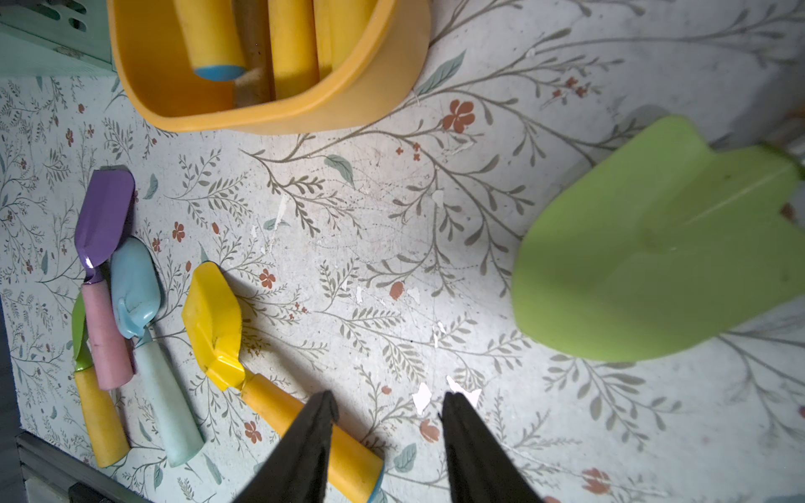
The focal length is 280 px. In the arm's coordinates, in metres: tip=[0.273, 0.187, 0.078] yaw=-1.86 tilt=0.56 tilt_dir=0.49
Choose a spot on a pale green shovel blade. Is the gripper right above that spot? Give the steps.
Pale green shovel blade: pixel (653, 244)
Spot straight below the gripper: (442, 333)
Offset right in the image ≈ 0.088 m
Offset up in the image ≈ 0.050 m
Image right, in the arm's axes = (cos(yaw), sin(yaw)) = (cos(-1.86), sin(-1.86)) = (-0.285, -0.958)
Image up, in the arm's axes = (-sin(yaw), cos(yaw)) = (0.958, -0.285)
Move = offset right · image right + offset up · image up = 0.088 · (-0.285, -0.958) + 0.050 · (0.958, -0.285) = (0.023, -0.099) m
Goal = tip + move = (0.273, 0.187) + (0.023, -0.099) = (0.296, 0.088) m
Distance to move = √(0.023² + (-0.099)²) = 0.102 m
Lined up (within 0.02 m)? 0.102 ≥ 0.02, so no
